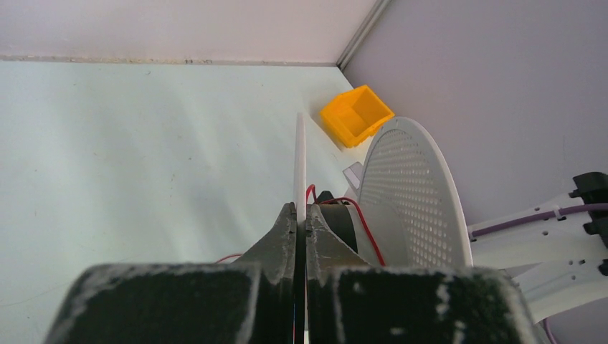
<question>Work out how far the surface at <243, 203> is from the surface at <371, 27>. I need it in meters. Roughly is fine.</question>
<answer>~0.70m</answer>
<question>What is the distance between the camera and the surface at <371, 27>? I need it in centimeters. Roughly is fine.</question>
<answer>~94cm</answer>
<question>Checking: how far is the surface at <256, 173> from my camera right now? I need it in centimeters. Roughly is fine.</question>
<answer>~61cm</answer>
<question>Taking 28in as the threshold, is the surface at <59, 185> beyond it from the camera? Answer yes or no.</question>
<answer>no</answer>
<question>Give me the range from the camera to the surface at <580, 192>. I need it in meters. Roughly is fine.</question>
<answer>~0.34m</answer>
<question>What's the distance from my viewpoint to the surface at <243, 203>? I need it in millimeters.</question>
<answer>~560mm</answer>
